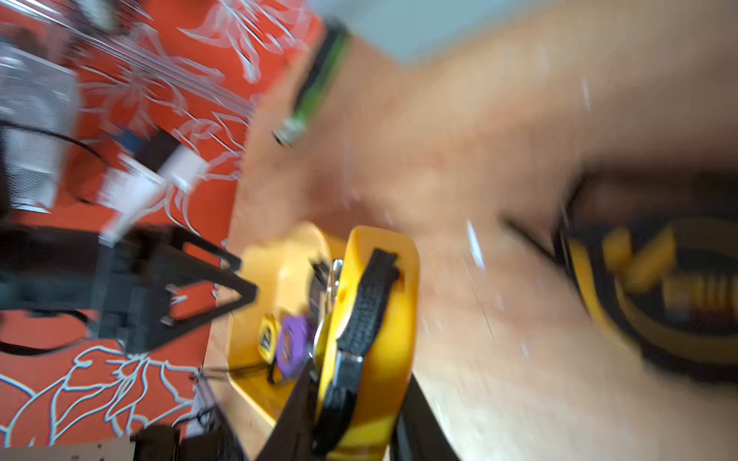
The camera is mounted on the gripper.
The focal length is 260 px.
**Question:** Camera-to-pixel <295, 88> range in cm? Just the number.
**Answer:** 55.8

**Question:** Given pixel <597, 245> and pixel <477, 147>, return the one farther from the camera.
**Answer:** pixel <477, 147>

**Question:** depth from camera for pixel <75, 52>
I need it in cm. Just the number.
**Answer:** 61.6

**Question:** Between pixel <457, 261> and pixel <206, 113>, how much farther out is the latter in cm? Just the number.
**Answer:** 59.7

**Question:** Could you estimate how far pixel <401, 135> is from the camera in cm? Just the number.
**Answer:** 26.9

